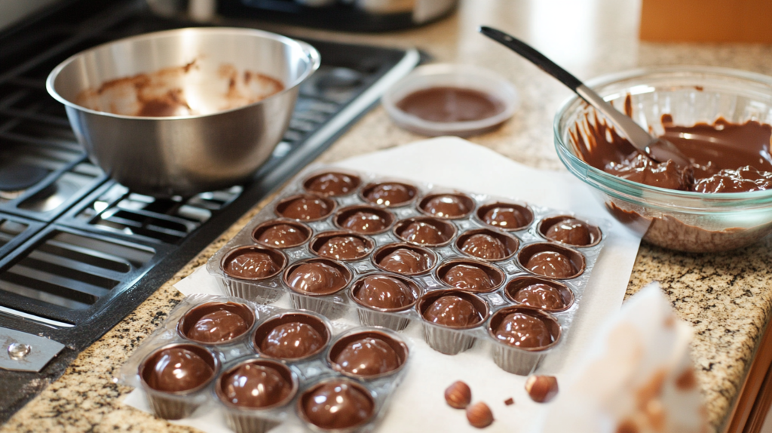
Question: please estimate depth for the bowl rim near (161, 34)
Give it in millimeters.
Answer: 806 millimeters

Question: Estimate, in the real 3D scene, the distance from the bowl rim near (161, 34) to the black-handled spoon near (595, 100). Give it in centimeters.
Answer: 35.2 centimeters

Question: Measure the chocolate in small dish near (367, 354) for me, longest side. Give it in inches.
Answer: 1.9 inches

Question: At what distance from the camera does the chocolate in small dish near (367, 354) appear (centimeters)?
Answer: 57.9 centimeters

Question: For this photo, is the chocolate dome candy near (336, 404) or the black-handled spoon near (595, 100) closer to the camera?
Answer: The chocolate dome candy

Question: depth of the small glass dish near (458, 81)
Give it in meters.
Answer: 0.921 meters

